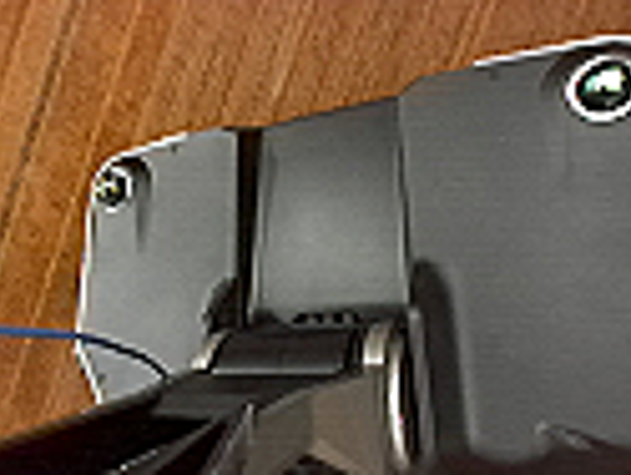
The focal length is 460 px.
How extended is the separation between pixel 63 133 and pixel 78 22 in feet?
0.784

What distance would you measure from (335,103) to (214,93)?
250 mm

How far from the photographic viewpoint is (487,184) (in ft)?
1.321

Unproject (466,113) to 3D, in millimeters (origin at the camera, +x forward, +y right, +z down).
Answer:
(421, 141, -115)

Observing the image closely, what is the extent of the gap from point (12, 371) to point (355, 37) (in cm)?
102.5

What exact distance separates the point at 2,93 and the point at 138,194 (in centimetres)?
76.2

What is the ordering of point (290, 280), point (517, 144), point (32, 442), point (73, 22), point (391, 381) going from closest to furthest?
point (32, 442) → point (391, 381) → point (517, 144) → point (290, 280) → point (73, 22)

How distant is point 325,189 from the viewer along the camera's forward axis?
0.503 meters

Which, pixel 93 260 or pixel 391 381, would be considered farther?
pixel 93 260

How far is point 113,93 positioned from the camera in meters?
0.954

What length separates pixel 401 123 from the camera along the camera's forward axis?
1.464ft

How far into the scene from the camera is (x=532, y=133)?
1.299 ft

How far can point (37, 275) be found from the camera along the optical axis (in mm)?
1035

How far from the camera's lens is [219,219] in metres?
0.514

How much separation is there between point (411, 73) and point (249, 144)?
0.323 m

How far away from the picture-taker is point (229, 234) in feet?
1.653

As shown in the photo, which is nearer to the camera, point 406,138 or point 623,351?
point 623,351

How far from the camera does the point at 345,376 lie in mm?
304

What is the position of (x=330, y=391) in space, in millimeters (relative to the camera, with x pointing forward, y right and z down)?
(266, 9, 90)

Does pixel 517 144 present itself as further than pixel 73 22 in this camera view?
No

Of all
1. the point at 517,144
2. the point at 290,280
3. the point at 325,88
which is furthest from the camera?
the point at 325,88

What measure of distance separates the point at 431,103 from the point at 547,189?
134mm

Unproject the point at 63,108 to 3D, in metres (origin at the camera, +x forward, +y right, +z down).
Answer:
(1.005, -0.547, -0.280)
